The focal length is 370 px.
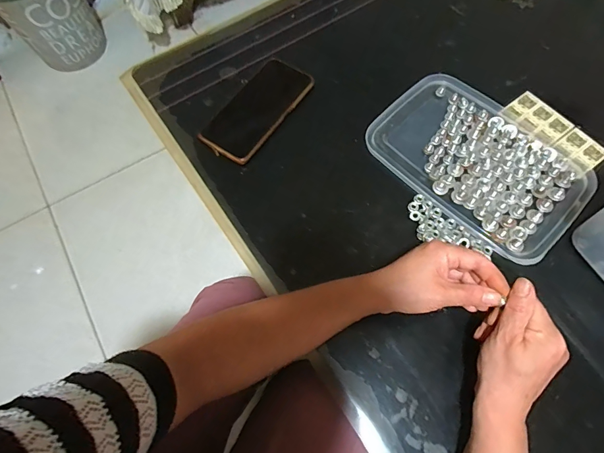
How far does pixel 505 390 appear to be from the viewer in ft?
0.985

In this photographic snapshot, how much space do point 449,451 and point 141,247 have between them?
73.8cm

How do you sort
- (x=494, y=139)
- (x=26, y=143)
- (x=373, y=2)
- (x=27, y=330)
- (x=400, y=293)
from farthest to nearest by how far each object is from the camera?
1. (x=26, y=143)
2. (x=27, y=330)
3. (x=373, y=2)
4. (x=494, y=139)
5. (x=400, y=293)

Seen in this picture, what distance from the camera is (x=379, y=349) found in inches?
14.56

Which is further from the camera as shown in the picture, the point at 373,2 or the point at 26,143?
the point at 26,143

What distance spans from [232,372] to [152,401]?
0.072 meters

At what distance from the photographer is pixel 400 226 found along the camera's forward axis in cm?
41.7

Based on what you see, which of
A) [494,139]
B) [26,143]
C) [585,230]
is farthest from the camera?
[26,143]

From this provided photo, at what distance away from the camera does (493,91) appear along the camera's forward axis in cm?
48.6

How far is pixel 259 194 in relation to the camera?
0.437 metres

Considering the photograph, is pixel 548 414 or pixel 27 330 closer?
pixel 548 414

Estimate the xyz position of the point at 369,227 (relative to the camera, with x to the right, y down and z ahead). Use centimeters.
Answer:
(7.8, 0.1, 41.9)

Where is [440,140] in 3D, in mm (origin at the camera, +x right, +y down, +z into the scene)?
(171, -106, 450)

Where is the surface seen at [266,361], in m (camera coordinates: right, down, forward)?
(-0.033, 0.124, 0.339)

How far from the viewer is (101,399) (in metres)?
0.251

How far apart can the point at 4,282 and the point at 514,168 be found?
3.469 ft

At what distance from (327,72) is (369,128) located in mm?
105

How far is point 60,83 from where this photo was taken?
96.9 centimetres

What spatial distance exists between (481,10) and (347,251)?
43.2 centimetres

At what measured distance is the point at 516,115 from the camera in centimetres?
47.2

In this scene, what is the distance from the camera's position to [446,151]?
0.444m

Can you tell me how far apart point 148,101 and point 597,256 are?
22.19 inches

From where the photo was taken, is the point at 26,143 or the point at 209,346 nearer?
the point at 209,346
